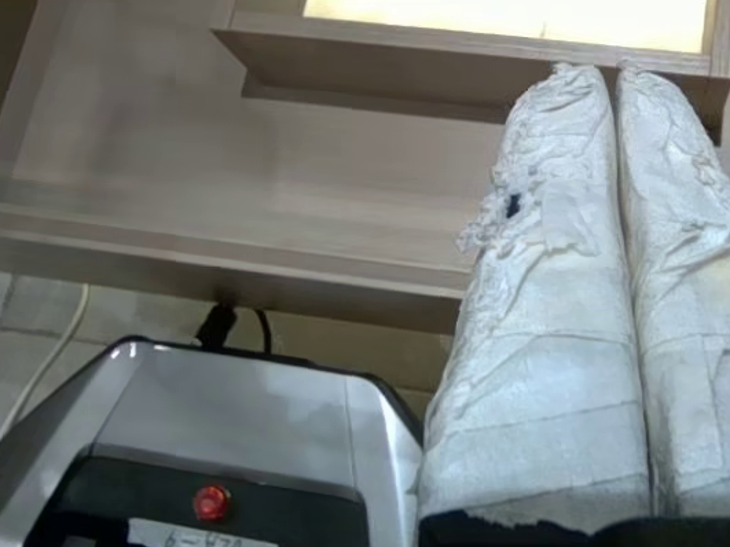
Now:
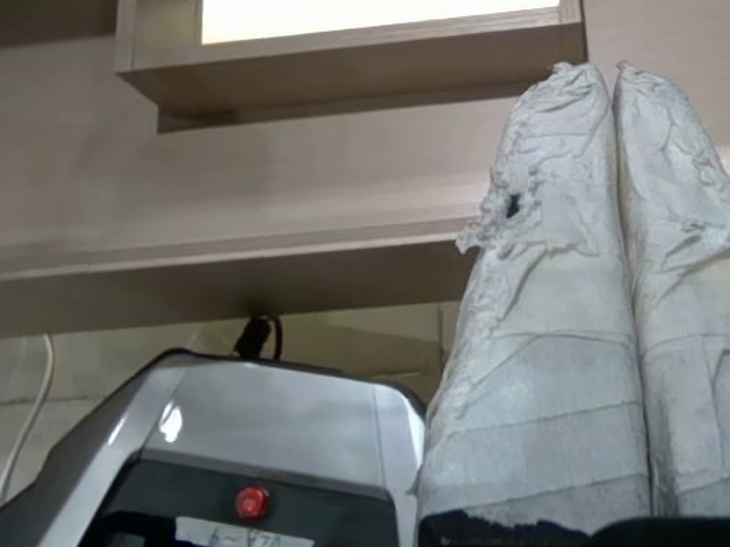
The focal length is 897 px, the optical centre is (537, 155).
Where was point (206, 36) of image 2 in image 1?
[313, 1]
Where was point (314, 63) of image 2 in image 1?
[425, 59]
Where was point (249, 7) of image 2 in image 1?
out of view
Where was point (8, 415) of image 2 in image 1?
[33, 345]
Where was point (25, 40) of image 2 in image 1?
out of view
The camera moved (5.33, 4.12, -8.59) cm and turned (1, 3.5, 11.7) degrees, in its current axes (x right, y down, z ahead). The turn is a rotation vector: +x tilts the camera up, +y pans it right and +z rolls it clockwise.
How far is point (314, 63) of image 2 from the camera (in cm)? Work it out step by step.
In image 1: (425, 59)
Lens distortion: small
Without the rotation = (425, 59) rotated by (-1, -3.5, -11.7) degrees = (354, 104)
Shift in y = 104 - 63 = 41 px
Pixels from centre = 104 - 155 = -51 px
Depth = (focal length * move down - pixels from centre * move ahead) / shift = (897 * 4.12 - (-51) * (-8.59)) / 41 = (3695.64 - 438.09) / 41 = 3257.55 / 41 = 79.5 cm
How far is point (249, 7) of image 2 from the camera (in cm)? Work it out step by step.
In image 1: out of view, so can't triangulate
Estimated depth ≈ 96.2 cm
